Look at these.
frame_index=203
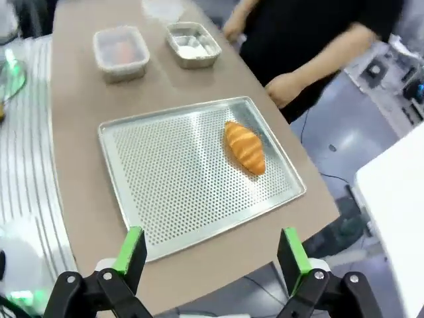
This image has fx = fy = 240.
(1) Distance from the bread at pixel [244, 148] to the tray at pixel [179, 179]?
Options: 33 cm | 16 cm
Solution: 16 cm
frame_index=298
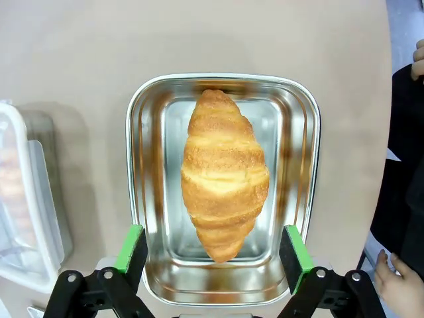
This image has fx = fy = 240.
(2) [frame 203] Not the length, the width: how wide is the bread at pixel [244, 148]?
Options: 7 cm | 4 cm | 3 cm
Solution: 7 cm
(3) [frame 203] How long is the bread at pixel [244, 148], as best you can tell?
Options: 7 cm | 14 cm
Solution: 14 cm
